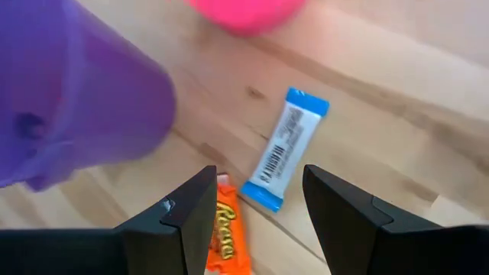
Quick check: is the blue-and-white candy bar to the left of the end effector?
No

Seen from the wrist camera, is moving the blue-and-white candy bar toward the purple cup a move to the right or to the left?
Left

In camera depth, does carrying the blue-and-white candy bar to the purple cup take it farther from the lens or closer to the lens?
Closer

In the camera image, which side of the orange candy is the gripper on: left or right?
Right

